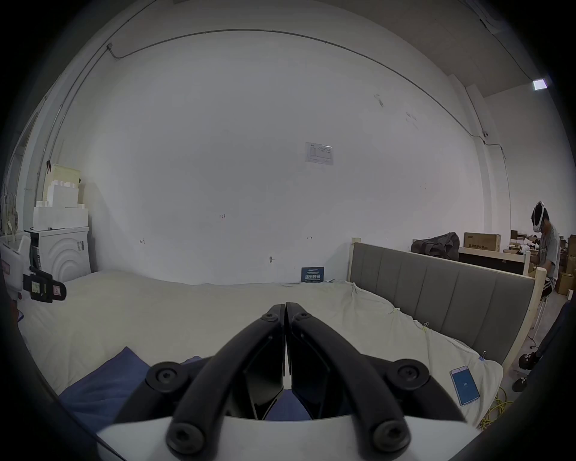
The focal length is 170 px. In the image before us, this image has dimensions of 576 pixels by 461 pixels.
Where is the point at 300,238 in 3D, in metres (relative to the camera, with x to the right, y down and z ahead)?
(0.086, 0.050, 1.203)

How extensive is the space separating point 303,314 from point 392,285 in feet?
2.848

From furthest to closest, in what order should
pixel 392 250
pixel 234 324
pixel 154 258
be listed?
pixel 154 258
pixel 392 250
pixel 234 324

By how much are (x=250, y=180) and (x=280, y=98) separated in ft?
2.490

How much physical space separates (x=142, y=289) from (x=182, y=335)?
1.884 ft

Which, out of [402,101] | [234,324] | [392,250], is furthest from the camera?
[402,101]

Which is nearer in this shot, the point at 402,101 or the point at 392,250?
the point at 392,250

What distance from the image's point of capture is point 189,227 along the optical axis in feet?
3.422

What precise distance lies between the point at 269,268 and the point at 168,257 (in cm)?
73.8

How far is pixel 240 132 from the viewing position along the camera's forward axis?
107.6 cm

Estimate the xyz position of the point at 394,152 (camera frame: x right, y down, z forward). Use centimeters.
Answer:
(105.3, -77.4, 135.9)

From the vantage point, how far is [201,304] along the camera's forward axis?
0.738 m

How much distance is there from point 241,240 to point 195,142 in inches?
31.29

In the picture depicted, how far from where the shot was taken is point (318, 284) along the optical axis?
1091mm

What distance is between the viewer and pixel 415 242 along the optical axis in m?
0.846

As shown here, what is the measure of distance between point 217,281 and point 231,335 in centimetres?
63.0

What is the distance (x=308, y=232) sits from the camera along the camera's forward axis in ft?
3.984

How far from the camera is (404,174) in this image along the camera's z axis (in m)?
1.392

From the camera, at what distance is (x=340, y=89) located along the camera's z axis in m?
1.213

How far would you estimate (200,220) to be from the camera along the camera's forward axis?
3.472 ft

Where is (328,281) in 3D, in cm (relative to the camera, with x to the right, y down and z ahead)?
(28.8, 36.6, 118.1)

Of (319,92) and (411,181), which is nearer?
(319,92)
